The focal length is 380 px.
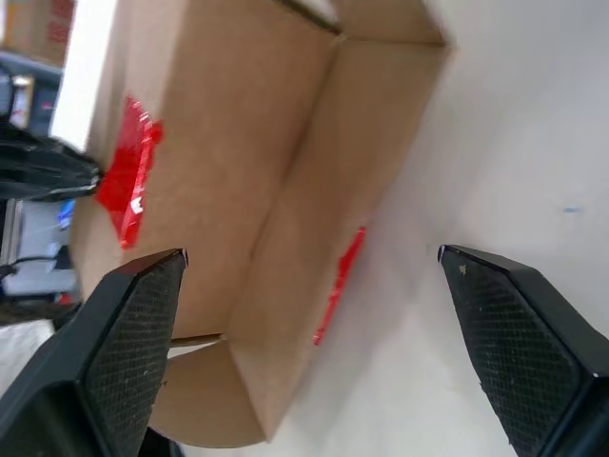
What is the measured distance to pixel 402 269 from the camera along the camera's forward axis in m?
0.12

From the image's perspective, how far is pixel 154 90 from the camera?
0.351 ft

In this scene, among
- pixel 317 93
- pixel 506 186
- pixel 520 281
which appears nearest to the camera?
pixel 520 281

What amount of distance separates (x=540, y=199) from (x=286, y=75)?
3.42 inches

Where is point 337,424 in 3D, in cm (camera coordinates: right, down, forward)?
(1.4, 7.0, 13.3)

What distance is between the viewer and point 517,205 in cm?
9.7

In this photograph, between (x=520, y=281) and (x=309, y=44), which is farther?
(x=309, y=44)

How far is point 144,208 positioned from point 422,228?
86 millimetres

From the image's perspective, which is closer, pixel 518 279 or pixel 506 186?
pixel 518 279

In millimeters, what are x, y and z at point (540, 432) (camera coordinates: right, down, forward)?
(42, 35, 63)

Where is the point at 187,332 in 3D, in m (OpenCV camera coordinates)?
(-0.047, 0.044, 0.158)

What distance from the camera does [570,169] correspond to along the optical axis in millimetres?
89

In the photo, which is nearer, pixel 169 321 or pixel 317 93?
pixel 169 321

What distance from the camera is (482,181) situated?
0.10 metres

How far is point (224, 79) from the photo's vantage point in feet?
0.37

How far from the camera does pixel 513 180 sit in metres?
0.10

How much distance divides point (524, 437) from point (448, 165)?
69mm

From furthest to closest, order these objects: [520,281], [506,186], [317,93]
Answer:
1. [317,93]
2. [506,186]
3. [520,281]

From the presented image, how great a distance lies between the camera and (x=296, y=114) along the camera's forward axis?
0.14 meters

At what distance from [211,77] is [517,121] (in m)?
0.09

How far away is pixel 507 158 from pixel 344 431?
0.339 ft

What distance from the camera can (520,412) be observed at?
6.8 cm

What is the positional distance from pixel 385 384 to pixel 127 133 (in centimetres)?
11.8
